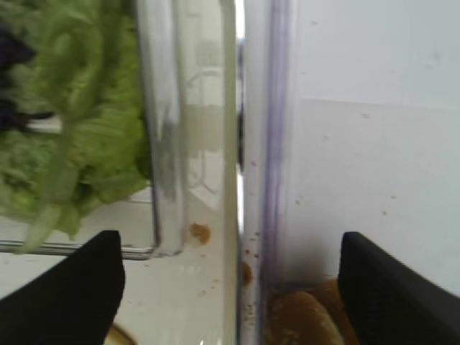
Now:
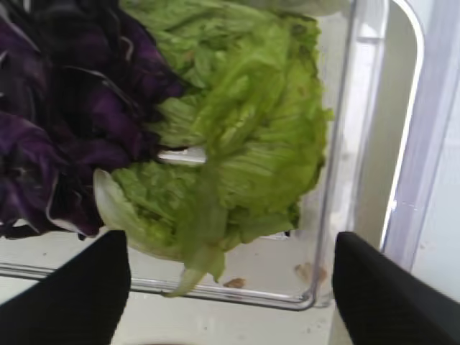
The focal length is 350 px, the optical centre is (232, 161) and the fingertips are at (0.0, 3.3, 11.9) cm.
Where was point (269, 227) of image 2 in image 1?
[126, 186]
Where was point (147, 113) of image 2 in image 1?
out of view
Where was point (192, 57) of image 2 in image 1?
[22, 21]
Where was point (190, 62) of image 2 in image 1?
[23, 26]
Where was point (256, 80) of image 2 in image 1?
[81, 38]
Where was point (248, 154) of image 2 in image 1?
[101, 116]
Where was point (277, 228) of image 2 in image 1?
[135, 186]
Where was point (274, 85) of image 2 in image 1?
[94, 41]
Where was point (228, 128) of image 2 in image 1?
[74, 90]
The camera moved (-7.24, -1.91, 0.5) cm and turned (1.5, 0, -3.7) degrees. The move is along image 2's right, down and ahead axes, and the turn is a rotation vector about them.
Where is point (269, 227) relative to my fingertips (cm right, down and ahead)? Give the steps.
In image 1: (126, 186)
Lens distortion: small
With the camera's turn undone = (126, 186) rotated by (-1.5, 0, 3.7) degrees = (124, 188)
Shift in x = 124 - 269 = -145 px
Pixels from centre = 124 - 232 = -108 px
Depth = (focal length × move right - pixels from centre × move ahead) / shift = (350 × (-7.24) - (-108) × 0.5) / (-145) = (-2534 - (-54)) / (-145) = -2480 / (-145) = 17.1 cm
Right of the camera = (x - centre x) × depth / focal length = (269 - 232) × 17.1 / 350 = 1.8 cm
Down from the camera = (y - centre y) × depth / focal length = (227 - 161) × 17.1 / 350 = 3.2 cm
From the fingertips = (right, down, depth) - fingertips = (1.8, 3.2, 17.1) - (0.0, 3.3, 11.9) = (1.8, -0.1, 5.2) cm
Would closing now pinch that exact spot? no
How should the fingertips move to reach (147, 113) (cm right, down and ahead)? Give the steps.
In image 1: out of view, so can't triangulate
Estimated depth ≈ 16.2 cm
Right of the camera = (x - centre x) × depth / focal length = (147 - 232) × 16.2 / 350 = -3.9 cm
Down from the camera = (y - centre y) × depth / focal length = (113 - 161) × 16.2 / 350 = -2.2 cm
From the fingertips = (right, down, depth) - fingertips = (-3.9, -2.2, 16.2) - (0.0, 3.3, 11.9) = (-3.9, -5.5, 4.3) cm
Would closing now pinch that exact spot? no
